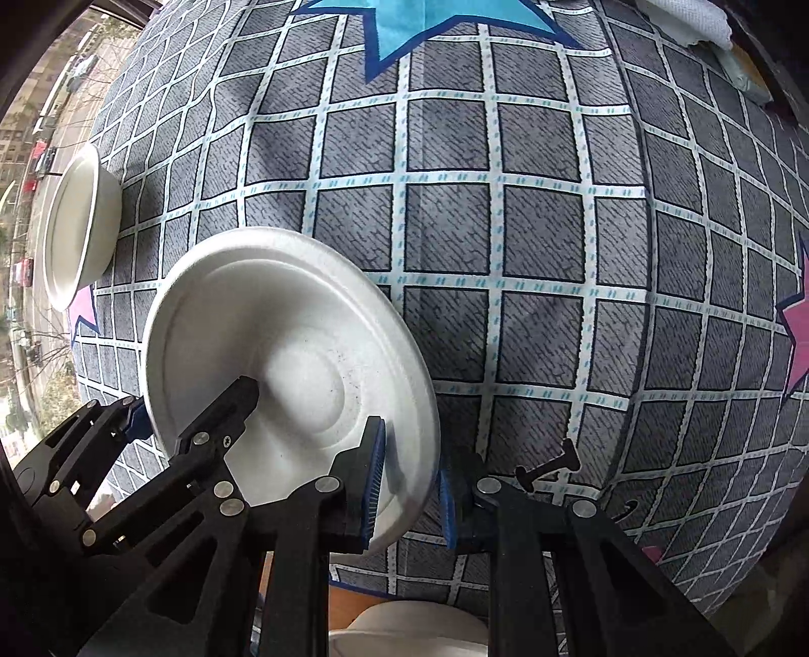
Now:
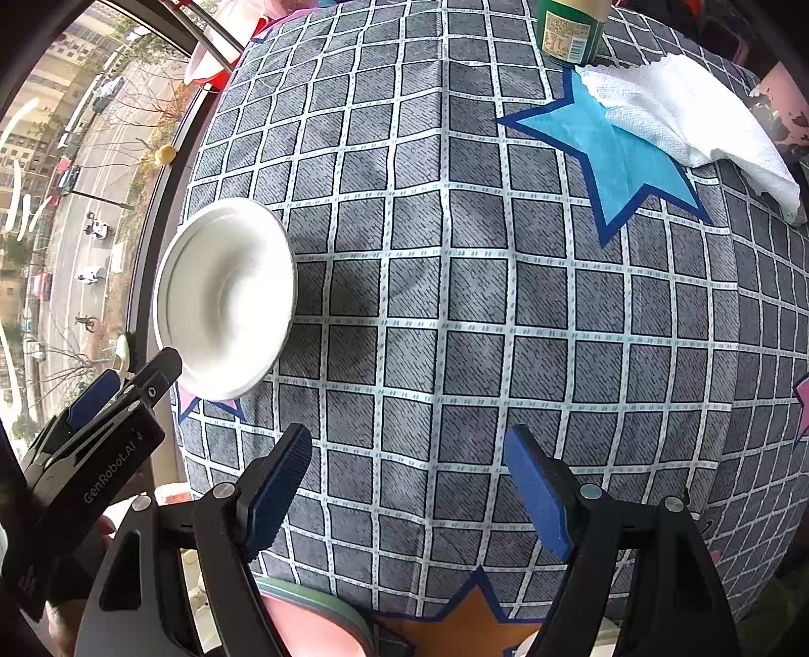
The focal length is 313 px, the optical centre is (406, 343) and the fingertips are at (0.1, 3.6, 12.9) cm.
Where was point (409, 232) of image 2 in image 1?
[190, 133]
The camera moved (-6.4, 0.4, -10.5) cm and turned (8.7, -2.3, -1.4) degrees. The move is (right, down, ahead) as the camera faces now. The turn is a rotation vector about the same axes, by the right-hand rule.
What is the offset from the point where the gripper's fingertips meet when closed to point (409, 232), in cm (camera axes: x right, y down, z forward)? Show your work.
In image 1: (190, 133)
Lens distortion: too large to triangulate
Depth: about 18.1 cm
Right of the camera: about 0.2 cm
Down from the camera: about -6.7 cm
From the fingertips = (right, down, depth) - fingertips = (0.2, -6.7, 18.1) - (0.1, 3.6, 12.9) = (0.1, -10.3, 5.2) cm
Between the fingers? no
